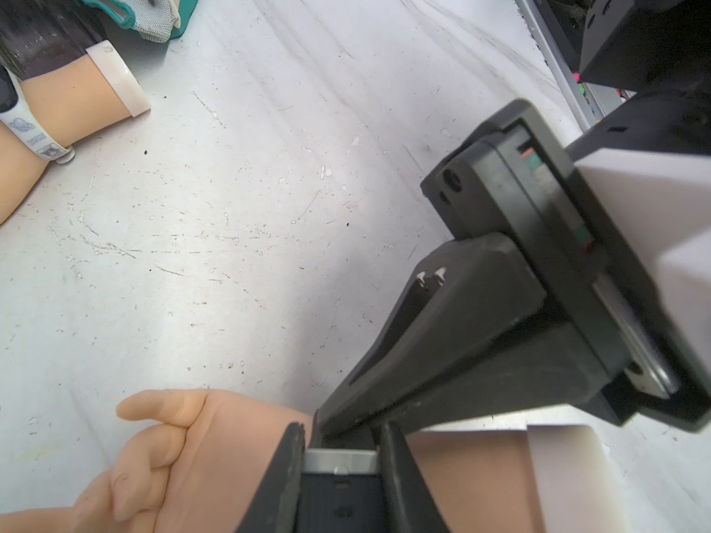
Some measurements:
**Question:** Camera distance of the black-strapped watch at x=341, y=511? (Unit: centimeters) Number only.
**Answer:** 7.9

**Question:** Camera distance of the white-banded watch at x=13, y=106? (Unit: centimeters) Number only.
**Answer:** 19.8

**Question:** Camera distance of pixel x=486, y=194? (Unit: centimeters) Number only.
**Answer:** 8.8

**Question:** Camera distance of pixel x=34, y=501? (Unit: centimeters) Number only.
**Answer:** 16.2

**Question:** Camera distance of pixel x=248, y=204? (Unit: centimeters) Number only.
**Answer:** 23.2

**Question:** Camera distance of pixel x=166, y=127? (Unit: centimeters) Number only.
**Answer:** 26.0

